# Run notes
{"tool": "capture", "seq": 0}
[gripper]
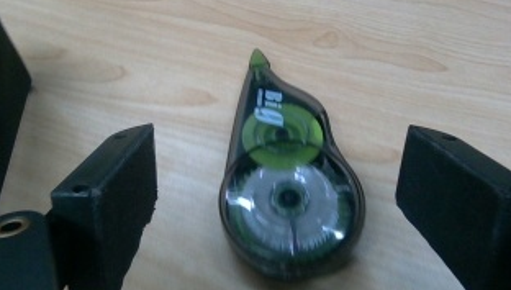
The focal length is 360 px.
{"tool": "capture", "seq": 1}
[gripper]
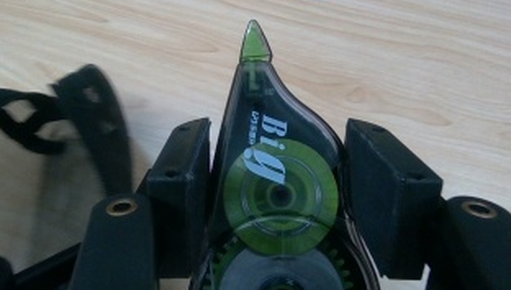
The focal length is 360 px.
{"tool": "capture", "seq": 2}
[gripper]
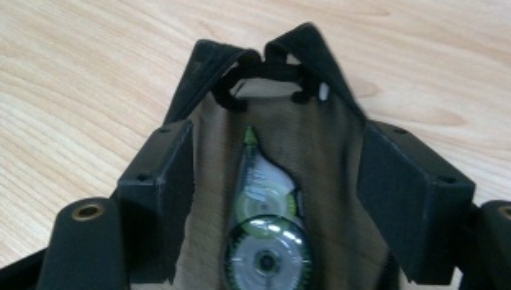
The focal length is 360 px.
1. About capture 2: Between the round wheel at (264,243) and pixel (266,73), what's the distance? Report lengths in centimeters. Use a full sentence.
The estimated distance from pixel (266,73) to the round wheel at (264,243) is 9.1 centimeters.
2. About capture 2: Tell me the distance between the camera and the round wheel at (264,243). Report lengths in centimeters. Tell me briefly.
The round wheel at (264,243) sits 17.2 centimeters from the camera.
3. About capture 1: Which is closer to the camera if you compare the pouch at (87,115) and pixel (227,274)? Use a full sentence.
Weighing the pouch at (87,115) against pixel (227,274) for camera distance, the nearer is pixel (227,274).
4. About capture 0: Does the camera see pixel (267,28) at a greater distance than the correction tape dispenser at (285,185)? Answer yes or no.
Yes
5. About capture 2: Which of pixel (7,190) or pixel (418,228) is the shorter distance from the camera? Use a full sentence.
The nearer to the camera, of pixel (7,190) and pixel (418,228), is pixel (418,228).
